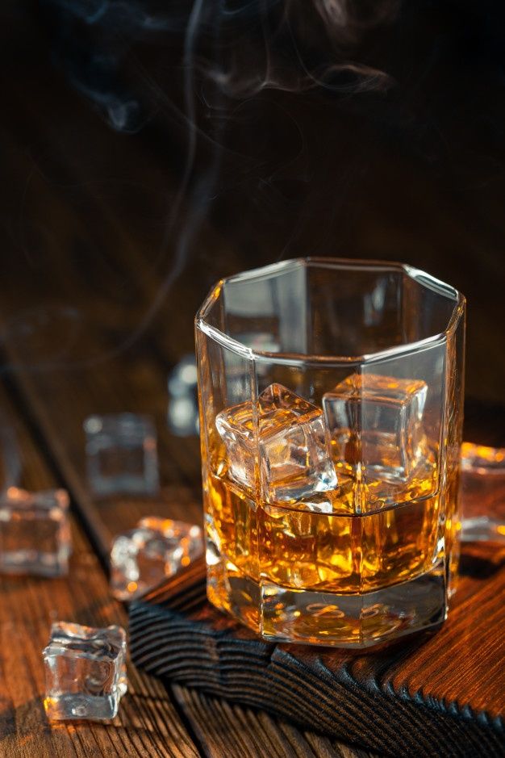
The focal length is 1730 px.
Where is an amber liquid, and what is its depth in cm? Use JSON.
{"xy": [325, 537], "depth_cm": 51.9}
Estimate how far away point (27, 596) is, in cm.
63.4
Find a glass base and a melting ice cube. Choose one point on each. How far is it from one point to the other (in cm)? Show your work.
Glass base: pixel (328, 608), depth ≈ 52.8 cm
Melting ice cube: pixel (377, 425), depth ≈ 51.2 cm
Difference in the image plane ≈ 5.8 cm
Depth difference = 52.8 − 51.2 = 1.6 cm
Total distance = √(difference in the image plane² + depth difference²) = √(5.8² + 1.6²) = 6.0 cm
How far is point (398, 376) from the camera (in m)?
0.502
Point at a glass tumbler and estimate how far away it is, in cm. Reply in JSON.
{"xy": [331, 449], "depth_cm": 53.0}
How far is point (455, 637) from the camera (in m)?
0.537
